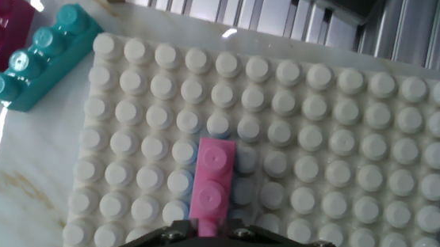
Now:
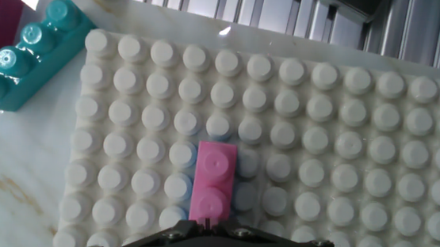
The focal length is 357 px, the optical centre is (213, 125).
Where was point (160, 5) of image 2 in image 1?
[164, 9]
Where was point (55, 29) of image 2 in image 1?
[65, 33]
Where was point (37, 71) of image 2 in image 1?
[48, 73]
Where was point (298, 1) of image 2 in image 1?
[295, 5]
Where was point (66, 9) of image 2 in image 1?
[75, 13]
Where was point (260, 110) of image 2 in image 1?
[258, 109]
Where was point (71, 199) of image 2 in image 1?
[80, 194]
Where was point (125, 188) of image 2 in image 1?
[130, 184]
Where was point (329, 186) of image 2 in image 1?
[323, 181]
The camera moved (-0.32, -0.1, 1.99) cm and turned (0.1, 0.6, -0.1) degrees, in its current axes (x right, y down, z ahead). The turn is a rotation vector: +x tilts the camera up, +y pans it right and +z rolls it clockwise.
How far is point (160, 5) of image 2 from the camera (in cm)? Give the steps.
In image 1: (164, 9)
Lens distortion: small
With the camera's turn undone = (164, 9) rotated by (-0.1, -0.6, 0.1) degrees = (160, 9)
Shift in y = 9 - 5 = 4 px, too small to triangulate
Estimated depth ≈ 39.8 cm
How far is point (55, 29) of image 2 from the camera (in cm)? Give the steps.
In image 1: (65, 33)
Lens distortion: small
With the camera's turn undone = (65, 33) rotated by (-0.1, -0.6, 0.1) degrees = (61, 33)
Shift in x = 61 - 55 = 6 px, too small to triangulate
Estimated depth ≈ 35.1 cm
